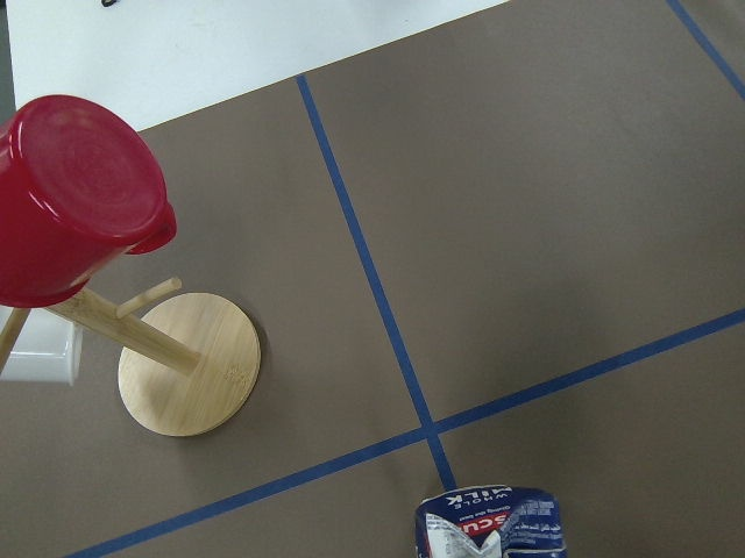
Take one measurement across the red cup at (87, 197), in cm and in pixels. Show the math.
True size ≈ 7.6 cm
Edges: (87, 101), (87, 279)
Size in pixels = 279 - 101 = 178 px
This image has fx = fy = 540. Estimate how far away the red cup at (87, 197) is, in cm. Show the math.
Distance = focal length * true size / size in pixels = 540 * 7.6 / 178 = 23.1 cm
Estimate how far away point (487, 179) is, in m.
0.51
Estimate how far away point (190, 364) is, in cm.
45.7
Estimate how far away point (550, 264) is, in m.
0.48
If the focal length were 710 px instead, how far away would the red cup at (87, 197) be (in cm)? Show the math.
Distance = focal length * true size / size in pixels = 710 * 7.6 / 178 = 30.3 cm
